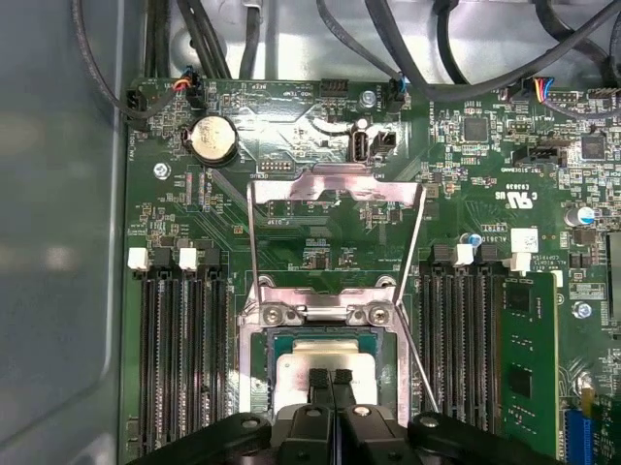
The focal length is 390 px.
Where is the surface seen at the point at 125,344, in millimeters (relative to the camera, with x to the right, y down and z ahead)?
(-80, 47, 168)

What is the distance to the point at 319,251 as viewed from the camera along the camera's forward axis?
176 millimetres

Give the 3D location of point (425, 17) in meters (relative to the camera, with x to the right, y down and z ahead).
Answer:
(0.061, -0.114, 0.198)

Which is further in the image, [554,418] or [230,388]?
[230,388]

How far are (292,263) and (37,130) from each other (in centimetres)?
10.5

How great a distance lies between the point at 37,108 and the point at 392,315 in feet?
0.496

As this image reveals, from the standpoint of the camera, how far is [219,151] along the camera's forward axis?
0.559 ft

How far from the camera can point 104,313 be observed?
161mm

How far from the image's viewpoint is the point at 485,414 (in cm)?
17.0

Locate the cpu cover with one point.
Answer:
[335, 185]

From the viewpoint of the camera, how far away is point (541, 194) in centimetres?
18.2

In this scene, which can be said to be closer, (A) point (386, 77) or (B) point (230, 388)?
(B) point (230, 388)

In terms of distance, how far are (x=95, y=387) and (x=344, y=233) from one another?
12.2cm

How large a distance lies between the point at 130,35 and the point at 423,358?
202 mm

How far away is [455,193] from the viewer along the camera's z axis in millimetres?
180

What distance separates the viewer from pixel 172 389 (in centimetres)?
16.7

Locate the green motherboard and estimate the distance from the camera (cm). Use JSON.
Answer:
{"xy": [320, 252], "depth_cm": 17.6}

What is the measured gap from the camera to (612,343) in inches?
7.02

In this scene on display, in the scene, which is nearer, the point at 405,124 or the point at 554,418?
the point at 554,418
